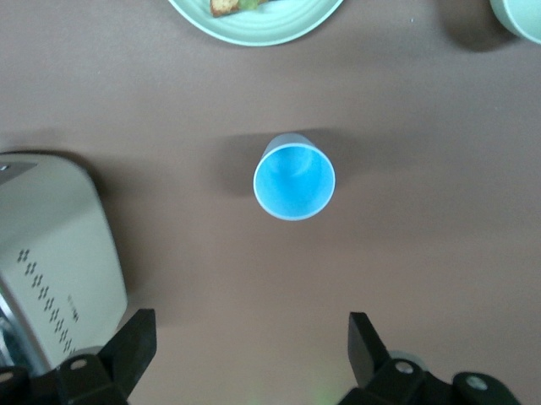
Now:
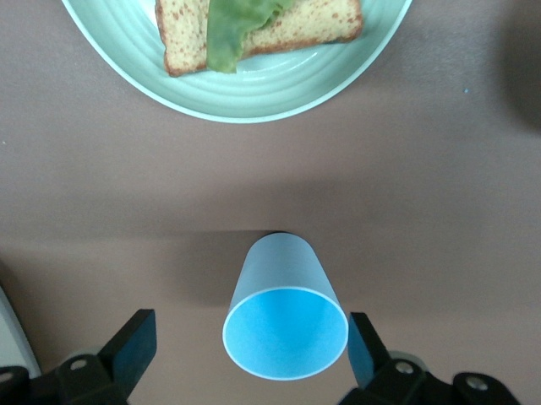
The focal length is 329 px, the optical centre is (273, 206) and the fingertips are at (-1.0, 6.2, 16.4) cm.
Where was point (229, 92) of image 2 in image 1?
[251, 27]
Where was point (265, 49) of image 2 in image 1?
out of view
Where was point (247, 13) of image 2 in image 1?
out of view
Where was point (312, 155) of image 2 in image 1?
[308, 71]
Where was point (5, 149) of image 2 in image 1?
[99, 77]
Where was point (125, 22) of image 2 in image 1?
out of view
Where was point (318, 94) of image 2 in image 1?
[309, 23]
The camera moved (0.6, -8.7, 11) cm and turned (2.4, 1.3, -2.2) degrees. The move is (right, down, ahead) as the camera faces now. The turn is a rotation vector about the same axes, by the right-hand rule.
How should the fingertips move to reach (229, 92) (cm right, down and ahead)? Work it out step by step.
Match in image 1: (251, 27)
Lens distortion: small
With the camera's turn undone = (251, 27) rotated by (-2.4, -1.3, 2.2) degrees = (251, 43)
Shift in y = 43 - 92 = -49 px
Pixels from centre = 43 - 206 = -163 px
Depth = (focal length * move down - pixels from centre * move ahead) / shift = (329 * (-8.7) - (-163) * 11) / (-49) = (-2862.3 - (-1793)) / (-49) = -1069.3 / (-49) = 21.8 cm
Right of the camera = (x - centre x) * depth / focal length = (229 - 273) * 21.8 / 329 = -2.9 cm
Down from the camera = (y - centre y) * depth / focal length = (92 - 206) * 21.8 / 329 = -7.6 cm
From the fingertips = (right, down, depth) - fingertips = (-2.9, -7.6, 21.8) - (-1.0, 6.2, 16.4) = (-1.9, -13.8, 5.4) cm
Between the fingers? no
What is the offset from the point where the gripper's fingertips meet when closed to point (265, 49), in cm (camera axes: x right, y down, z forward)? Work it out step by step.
Match in image 1: out of view, so can't triangulate
Depth by eye: about 18.9 cm
Right of the camera = (x - centre x) * depth / focal length = (265 - 273) * 18.9 / 329 = -0.5 cm
Down from the camera = (y - centre y) * depth / focal length = (49 - 206) * 18.9 / 329 = -9.0 cm
From the fingertips = (right, down, depth) - fingertips = (-0.5, -9.0, 18.9) - (-1.0, 6.2, 16.4) = (0.5, -15.2, 2.5) cm
Between the fingers? no
